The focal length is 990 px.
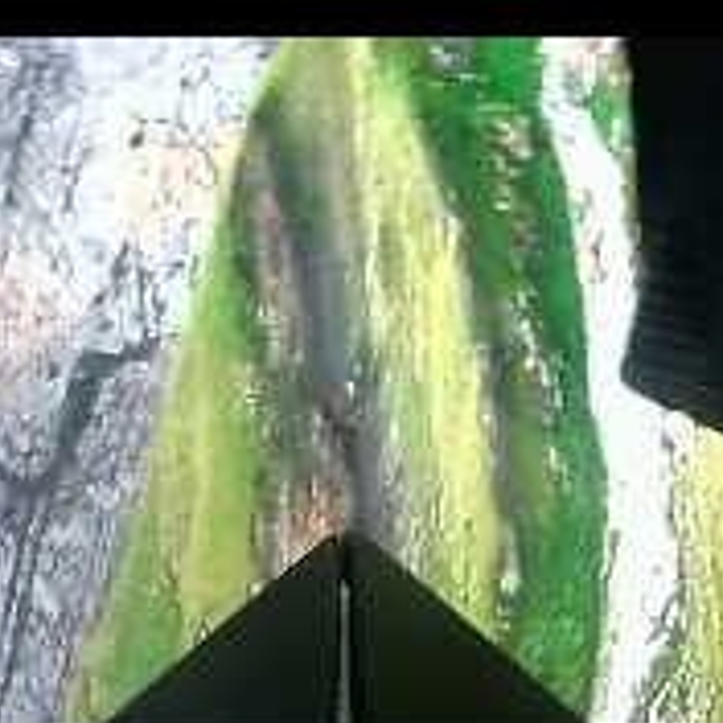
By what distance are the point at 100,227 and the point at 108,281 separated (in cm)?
2.1

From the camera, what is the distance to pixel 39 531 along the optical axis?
1.360 feet

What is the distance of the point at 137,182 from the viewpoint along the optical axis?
1.258ft

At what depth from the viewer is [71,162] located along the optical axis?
39.0cm

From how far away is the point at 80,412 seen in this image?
40.2cm

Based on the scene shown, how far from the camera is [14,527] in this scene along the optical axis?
417 millimetres

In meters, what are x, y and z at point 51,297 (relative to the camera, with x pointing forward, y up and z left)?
(0.399, 0.026, 0.127)

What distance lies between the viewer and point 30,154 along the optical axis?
15.53 inches

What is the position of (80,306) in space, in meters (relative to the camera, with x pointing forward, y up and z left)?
(0.396, 0.023, 0.114)

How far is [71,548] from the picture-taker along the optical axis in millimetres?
411

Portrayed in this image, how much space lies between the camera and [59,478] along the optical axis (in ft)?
1.34

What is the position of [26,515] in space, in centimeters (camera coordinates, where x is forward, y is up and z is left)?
(41.5, -6.6, 14.4)

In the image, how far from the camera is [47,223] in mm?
396
